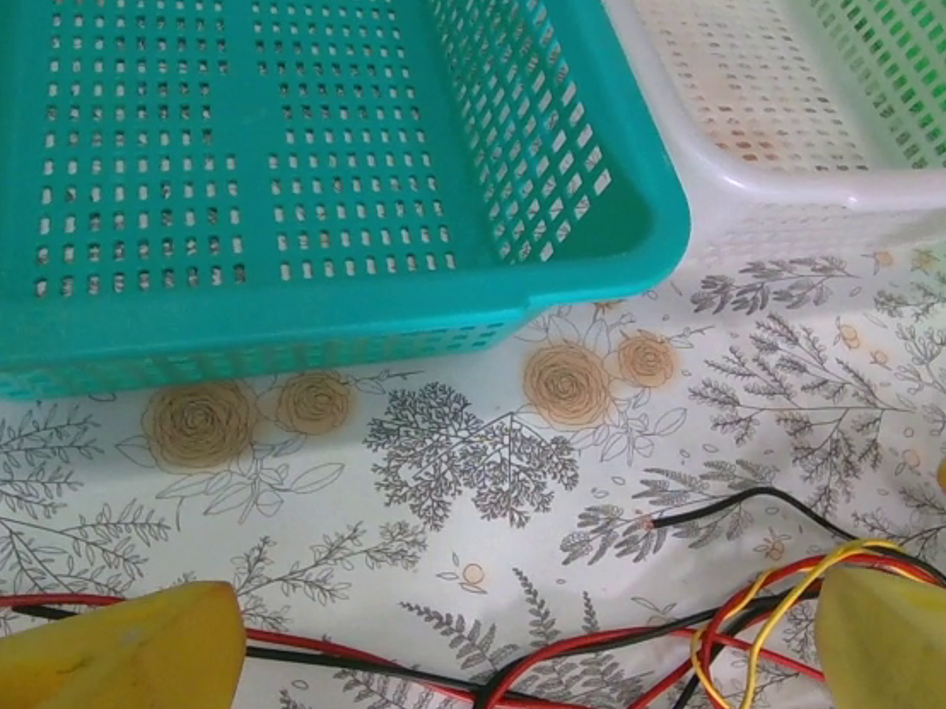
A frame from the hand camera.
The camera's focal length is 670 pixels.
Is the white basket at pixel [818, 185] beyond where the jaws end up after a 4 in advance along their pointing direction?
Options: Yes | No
Yes
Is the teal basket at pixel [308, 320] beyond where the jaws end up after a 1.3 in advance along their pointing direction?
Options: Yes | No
Yes
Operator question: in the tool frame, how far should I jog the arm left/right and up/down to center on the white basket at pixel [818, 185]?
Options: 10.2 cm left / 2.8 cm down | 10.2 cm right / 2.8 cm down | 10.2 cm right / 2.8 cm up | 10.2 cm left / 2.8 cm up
10.2 cm right / 2.8 cm up
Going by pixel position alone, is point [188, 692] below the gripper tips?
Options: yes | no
yes
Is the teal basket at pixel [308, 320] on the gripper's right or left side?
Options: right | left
left
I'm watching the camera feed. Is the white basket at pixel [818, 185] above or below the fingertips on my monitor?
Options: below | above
above
